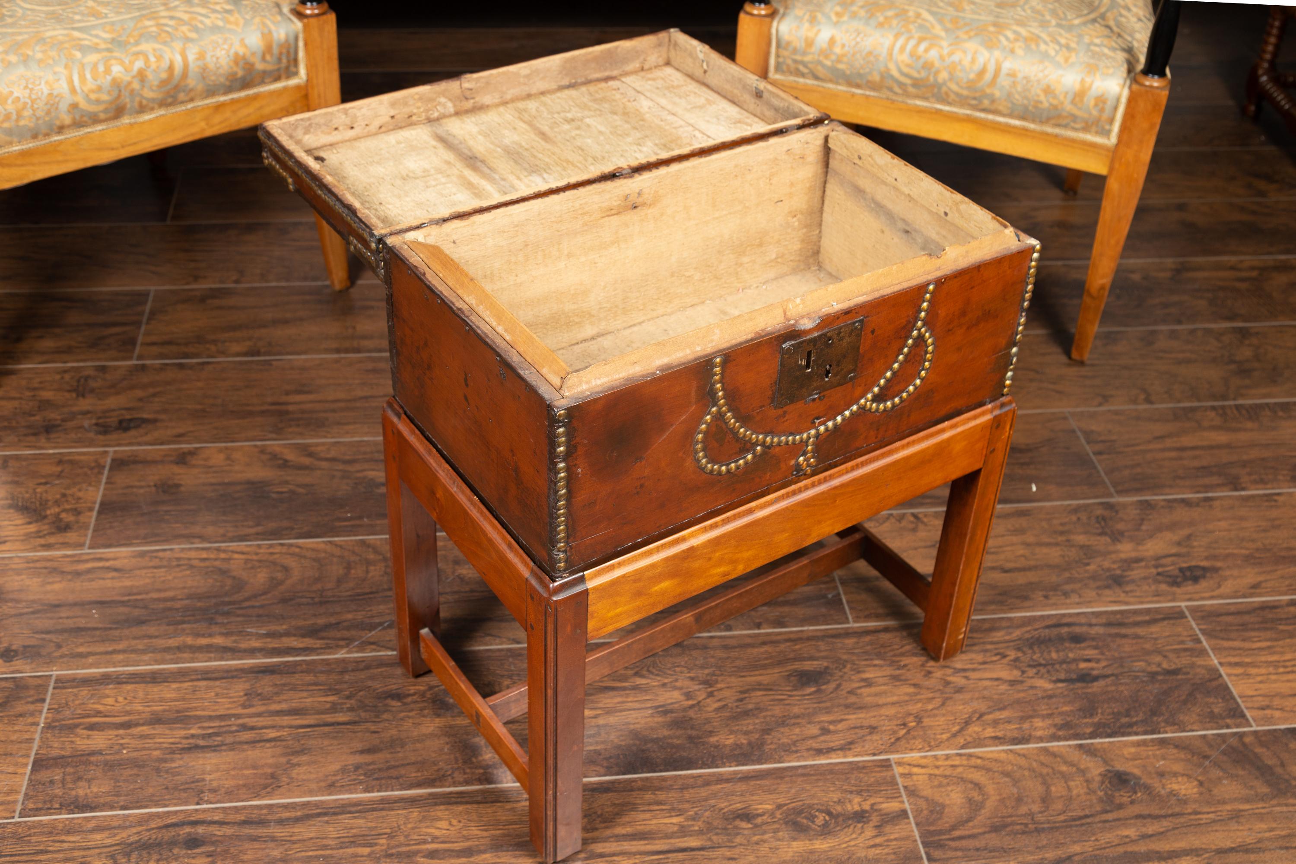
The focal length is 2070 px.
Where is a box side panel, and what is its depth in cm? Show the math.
Position in the image: (673, 408)
Endpoints: (568, 501), (1019, 307)
Size in the image = √((1019 − 568)² + (501 − 307)²) = 491 px
Real size ≈ 39.6 cm
Depth = focal length × real size ÷ size in the image = 2070 × 39.6 ÷ 491 = 166.9 cm
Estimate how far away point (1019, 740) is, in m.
1.96
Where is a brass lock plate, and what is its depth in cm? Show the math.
Position in the image: (818, 363)
Endpoints: (774, 395), (863, 329)
Size in the image = √((863 − 774)² + (395 − 329)²) = 111 px
Real size ≈ 8.9 cm
Depth = focal length × real size ÷ size in the image = 2070 × 8.9 ÷ 111 = 166.0 cm
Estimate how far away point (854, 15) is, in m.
2.29
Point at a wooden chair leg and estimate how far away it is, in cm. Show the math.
Position in the image: (1120, 200)
Endpoints: (1078, 358), (1154, 78)
Size in the image = √((1154 − 1078)² + (358 − 78)²) = 290 px
Real size ≈ 32.1 cm
Depth = focal length × real size ÷ size in the image = 2070 × 32.1 ÷ 290 = 229.1 cm
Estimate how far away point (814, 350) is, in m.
1.66
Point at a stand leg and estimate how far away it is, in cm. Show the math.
Position in the image: (411, 556)
Endpoints: (388, 406), (421, 672)
Size in the image = √((421 − 388)² + (672 − 406)²) = 268 px
Real size ≈ 24.8 cm
Depth = focal length × real size ÷ size in the image = 2070 × 24.8 ÷ 268 = 191.6 cm
